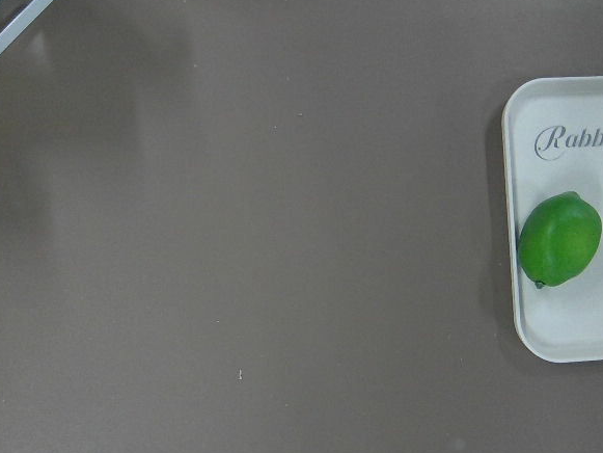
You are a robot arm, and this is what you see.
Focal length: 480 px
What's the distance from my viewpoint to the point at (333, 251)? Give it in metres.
In this image, the depth of the point at (333, 251) is roughly 0.376 metres.

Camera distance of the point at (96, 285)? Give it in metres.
The depth of the point at (96, 285) is 0.367 metres.

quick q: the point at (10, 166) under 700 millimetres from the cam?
Yes

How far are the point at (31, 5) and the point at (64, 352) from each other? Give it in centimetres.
The vector from the point at (31, 5) to the point at (64, 352) has a length of 26.8 centimetres.

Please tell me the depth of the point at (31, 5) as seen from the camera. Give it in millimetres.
The range from the camera to the point at (31, 5) is 375 millimetres.

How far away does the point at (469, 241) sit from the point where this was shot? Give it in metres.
Along the camera's viewing axis, the point at (469, 241) is 0.381 metres out.

